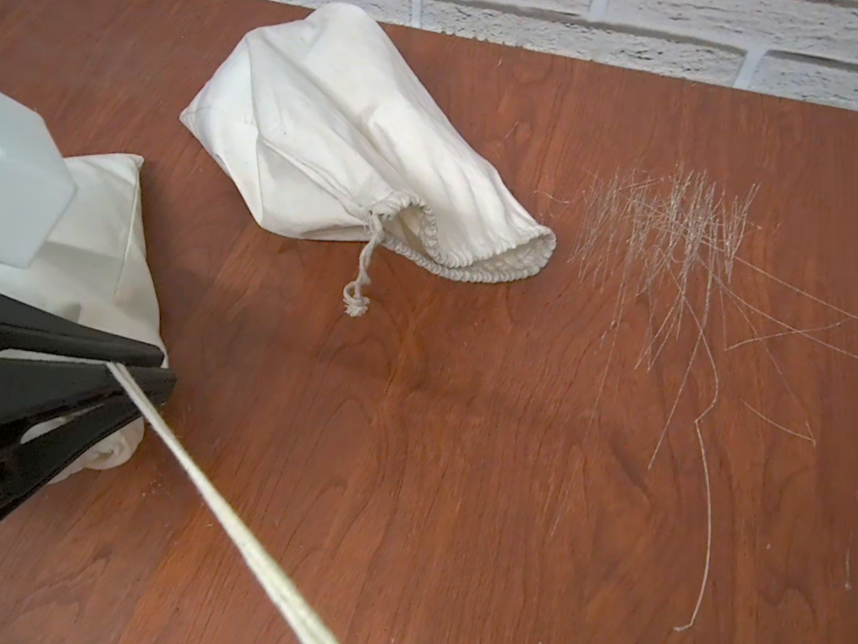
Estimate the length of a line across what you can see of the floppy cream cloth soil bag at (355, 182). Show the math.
Actual size: about 13.1 cm
Edges: (292, 236), (441, 112)
Size in pixels = sqrt((441 - 292)^2 + (236 - 112)^2) = 194 px
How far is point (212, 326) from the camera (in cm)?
39.3
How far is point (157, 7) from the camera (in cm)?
59.9
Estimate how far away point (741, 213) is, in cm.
42.8
